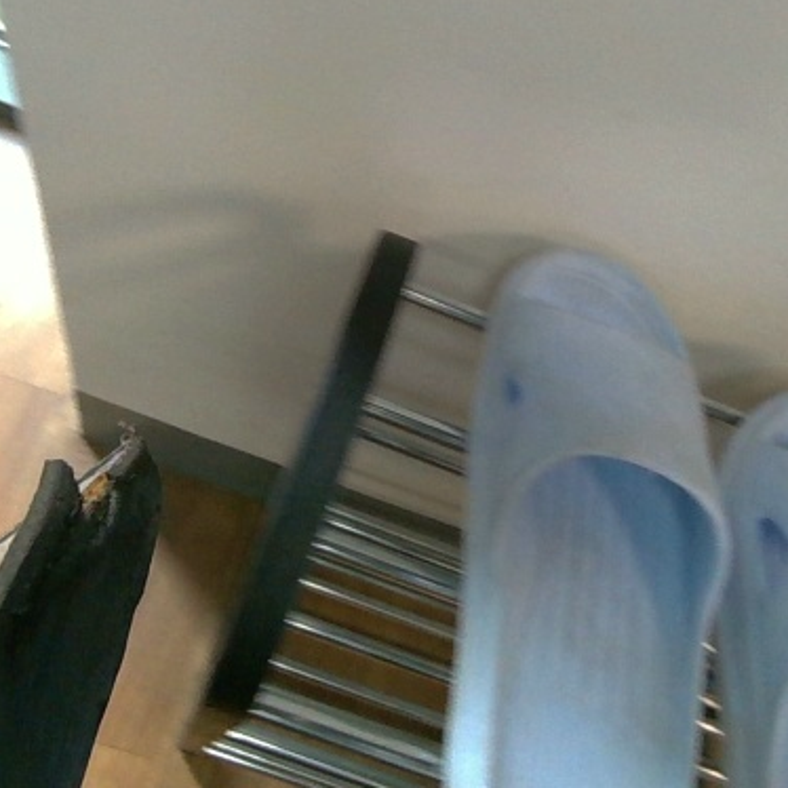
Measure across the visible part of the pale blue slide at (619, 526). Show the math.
Physical size: about 9.0 cm
Opposite edges: (469, 515), (725, 535)
Apparent size = sqrt((725 - 469)^2 + (535 - 515)^2) = 257 px
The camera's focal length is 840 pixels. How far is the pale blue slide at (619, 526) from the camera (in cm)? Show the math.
Depth = focal length * physical size / apparent size = 840 * 9.0 / 257 = 29.4 cm
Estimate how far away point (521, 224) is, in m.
0.387
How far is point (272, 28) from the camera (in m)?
0.336
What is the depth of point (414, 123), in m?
0.358
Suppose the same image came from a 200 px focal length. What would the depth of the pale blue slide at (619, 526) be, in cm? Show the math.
Depth = focal length * physical size / apparent size = 200 * 9.0 / 257 = 7.0 cm
